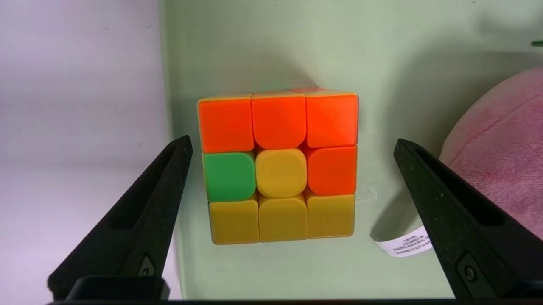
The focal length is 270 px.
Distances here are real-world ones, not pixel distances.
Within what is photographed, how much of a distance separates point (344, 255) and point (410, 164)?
8.8cm

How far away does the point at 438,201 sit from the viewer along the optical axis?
9.1 cm

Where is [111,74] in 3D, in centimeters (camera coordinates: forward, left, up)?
(14.3, 8.4, 4.2)

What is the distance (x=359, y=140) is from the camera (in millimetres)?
156

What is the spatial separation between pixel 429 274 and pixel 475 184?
0.328ft

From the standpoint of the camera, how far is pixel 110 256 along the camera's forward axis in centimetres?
6.6

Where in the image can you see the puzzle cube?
[281,171]

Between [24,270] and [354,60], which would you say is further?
[24,270]

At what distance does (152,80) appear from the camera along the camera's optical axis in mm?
145

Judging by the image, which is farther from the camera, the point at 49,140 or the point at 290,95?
the point at 49,140

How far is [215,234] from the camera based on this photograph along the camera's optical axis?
0.342ft

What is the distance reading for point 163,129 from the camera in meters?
0.151

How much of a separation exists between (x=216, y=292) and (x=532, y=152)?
0.175m

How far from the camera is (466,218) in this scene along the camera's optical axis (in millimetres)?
77

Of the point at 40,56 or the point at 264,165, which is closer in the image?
the point at 264,165

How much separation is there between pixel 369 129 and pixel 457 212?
0.263ft

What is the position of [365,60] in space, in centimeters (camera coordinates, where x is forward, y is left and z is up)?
(14.5, -5.0, 5.0)

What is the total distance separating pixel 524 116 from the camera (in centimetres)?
10.0
